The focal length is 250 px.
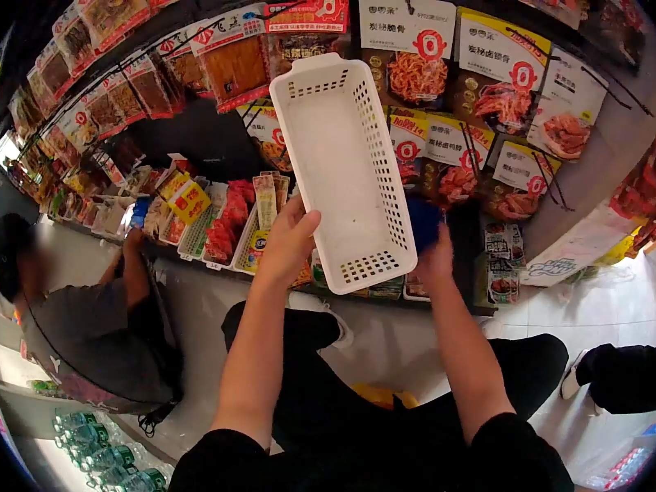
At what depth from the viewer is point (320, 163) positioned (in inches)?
14.38

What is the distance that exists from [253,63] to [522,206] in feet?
2.578

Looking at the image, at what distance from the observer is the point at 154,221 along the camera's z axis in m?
0.809

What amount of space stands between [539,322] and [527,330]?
8.4cm

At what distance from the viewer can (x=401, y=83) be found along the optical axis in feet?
1.344

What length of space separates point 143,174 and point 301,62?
1113 mm

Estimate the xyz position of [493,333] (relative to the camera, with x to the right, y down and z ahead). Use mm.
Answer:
(564, 306, 693)

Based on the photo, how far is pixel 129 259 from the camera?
65.9cm

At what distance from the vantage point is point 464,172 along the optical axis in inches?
22.04

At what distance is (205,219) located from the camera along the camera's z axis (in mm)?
875

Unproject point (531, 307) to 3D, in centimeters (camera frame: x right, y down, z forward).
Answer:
(81.9, 25.7, 74.7)

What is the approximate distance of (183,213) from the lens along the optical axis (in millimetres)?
762

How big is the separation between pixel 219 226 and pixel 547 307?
51.70 inches

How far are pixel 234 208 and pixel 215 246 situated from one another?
0.139 m

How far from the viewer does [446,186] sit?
60.1 cm

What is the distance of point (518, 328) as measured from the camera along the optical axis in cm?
72.7

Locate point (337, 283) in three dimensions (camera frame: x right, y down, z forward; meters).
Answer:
(0.013, 0.051, 0.339)

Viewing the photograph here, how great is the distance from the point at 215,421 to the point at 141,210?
921 millimetres
